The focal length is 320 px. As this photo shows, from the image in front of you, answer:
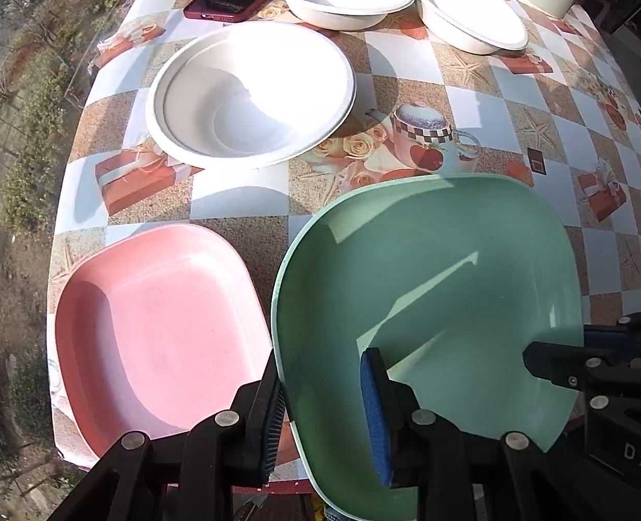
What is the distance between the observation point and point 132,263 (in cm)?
17.0

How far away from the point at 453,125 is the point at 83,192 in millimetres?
292

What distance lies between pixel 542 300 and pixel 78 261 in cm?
28.7

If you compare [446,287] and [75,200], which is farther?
[75,200]

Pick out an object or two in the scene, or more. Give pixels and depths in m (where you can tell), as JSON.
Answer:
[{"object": "counter", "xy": [604, 215]}, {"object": "green plate", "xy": [434, 318], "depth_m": 0.127}]

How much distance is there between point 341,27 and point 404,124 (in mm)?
109

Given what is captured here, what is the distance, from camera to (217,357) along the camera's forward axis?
0.561ft

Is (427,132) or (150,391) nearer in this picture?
(150,391)

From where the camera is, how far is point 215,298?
0.577ft

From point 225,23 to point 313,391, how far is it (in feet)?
1.010

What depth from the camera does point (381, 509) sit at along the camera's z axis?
100mm

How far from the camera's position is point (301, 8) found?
0.652 ft

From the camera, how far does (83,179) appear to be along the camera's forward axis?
18.9 cm

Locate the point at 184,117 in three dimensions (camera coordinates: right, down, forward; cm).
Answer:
(-9.0, -9.6, 18.2)

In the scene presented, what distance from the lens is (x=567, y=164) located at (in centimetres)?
22.5

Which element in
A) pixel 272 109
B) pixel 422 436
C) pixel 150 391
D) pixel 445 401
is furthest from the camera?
pixel 272 109

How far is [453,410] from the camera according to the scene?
0.125 m

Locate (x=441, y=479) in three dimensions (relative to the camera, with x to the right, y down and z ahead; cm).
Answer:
(2.4, 4.3, 4.9)
